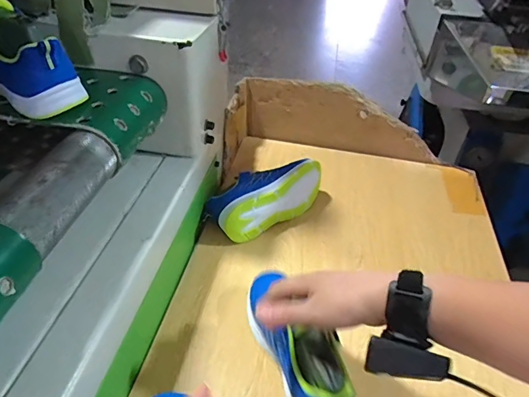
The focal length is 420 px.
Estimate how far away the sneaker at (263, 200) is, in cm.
69.5
